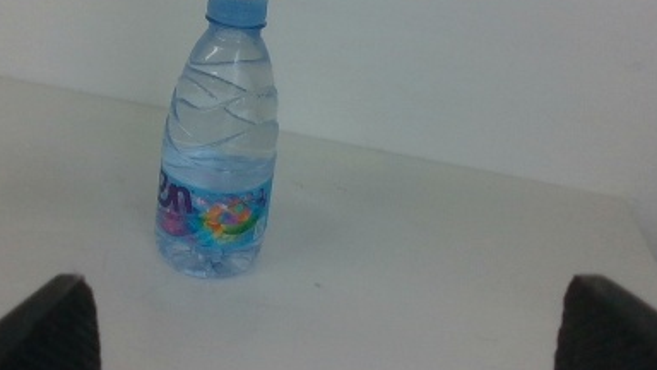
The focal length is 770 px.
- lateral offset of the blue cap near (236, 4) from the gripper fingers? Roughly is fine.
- To be in line with the blue cap near (236, 4), the fingertips should slide 0.04 m to the left.
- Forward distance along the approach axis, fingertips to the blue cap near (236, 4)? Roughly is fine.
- The forward offset of the blue cap near (236, 4) from the gripper's fingertips along the gripper's axis is 0.30 m.
